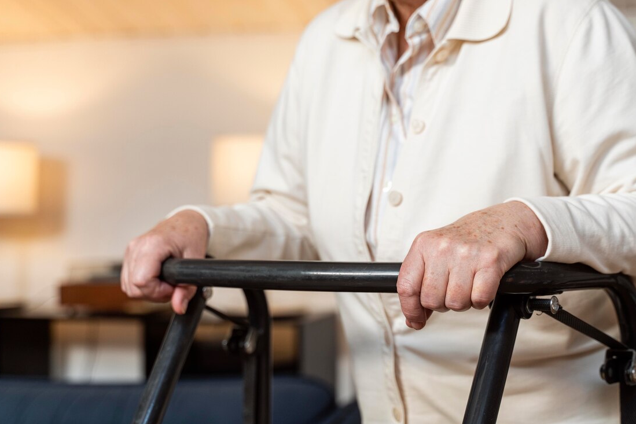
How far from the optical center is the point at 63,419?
7.29 feet

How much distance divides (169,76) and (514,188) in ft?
13.5

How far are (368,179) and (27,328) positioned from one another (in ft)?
12.4

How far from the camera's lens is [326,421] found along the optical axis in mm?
1994

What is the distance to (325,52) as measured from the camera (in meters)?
1.16

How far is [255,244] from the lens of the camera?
107 cm

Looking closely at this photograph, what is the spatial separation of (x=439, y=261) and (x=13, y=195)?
163 inches

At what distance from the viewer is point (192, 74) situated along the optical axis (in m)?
4.76

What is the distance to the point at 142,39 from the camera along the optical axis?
484 centimetres

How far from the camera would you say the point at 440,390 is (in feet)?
3.22

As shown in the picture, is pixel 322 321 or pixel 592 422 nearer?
pixel 592 422

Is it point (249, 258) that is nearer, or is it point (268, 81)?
point (249, 258)

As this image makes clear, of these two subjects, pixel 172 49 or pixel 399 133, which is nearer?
pixel 399 133

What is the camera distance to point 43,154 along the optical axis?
16.4 feet

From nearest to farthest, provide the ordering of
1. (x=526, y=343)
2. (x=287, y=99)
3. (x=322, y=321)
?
(x=526, y=343), (x=287, y=99), (x=322, y=321)

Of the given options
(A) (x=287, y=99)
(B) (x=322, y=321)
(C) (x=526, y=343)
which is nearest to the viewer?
(C) (x=526, y=343)

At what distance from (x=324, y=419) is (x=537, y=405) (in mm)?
1397

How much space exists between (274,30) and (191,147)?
83 cm

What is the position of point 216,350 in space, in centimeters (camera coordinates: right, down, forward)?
(-52, 71, 414)

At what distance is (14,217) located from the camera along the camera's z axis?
16.4 ft

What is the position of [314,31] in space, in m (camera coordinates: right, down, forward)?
(-0.01, -0.27, 1.20)

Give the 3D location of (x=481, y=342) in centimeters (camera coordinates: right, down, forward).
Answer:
(20, 16, 96)

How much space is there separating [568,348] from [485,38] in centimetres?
38
